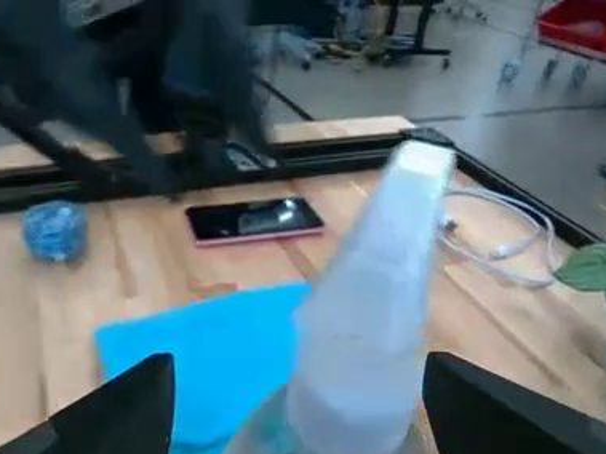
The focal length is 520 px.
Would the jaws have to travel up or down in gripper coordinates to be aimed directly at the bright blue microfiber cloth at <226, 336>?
Down
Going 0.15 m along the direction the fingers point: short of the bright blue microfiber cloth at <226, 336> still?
Yes
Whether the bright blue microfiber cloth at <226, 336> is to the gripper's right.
No
